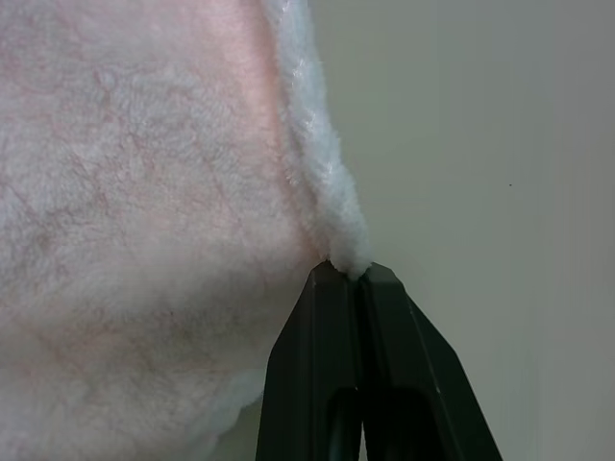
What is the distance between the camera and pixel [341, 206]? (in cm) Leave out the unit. 8.2
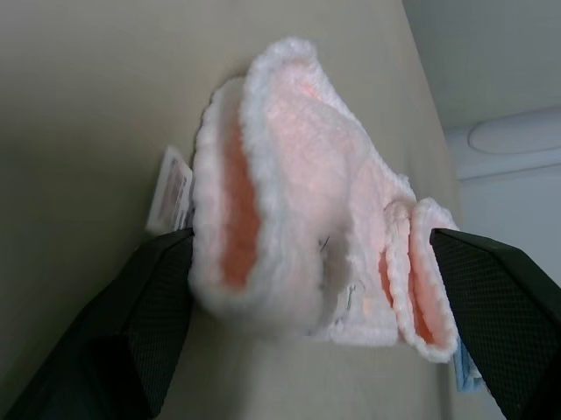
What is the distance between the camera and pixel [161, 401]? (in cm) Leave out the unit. 6.9
